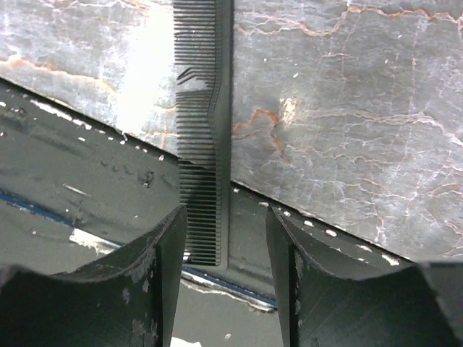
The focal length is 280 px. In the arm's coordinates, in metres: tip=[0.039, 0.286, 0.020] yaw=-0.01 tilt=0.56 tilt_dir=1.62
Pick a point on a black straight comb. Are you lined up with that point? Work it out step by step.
Black straight comb: pixel (203, 22)
Spot straight below the gripper: (227, 204)
Error right in the picture ≈ -0.010 m
Error up in the picture ≈ 0.093 m
Picture right, in the arm's axes = (cos(yaw), sin(yaw)) = (cos(-0.01), sin(-0.01)) = (1.000, -0.010)
Picture up, in the arm's axes = (-sin(yaw), cos(yaw)) = (0.010, 1.000)
Move = error right · picture right + error up · picture up = -0.010 · (1.000, -0.010) + 0.093 · (0.010, 1.000) = (-0.009, 0.093) m
Target = tip + move = (0.039, 0.286) + (-0.009, 0.093) = (0.030, 0.379) m
Length of the move = √((-0.009)² + 0.093²) = 0.093 m
Lined up (within 0.02 m)? 0.093 ≥ 0.02, so no
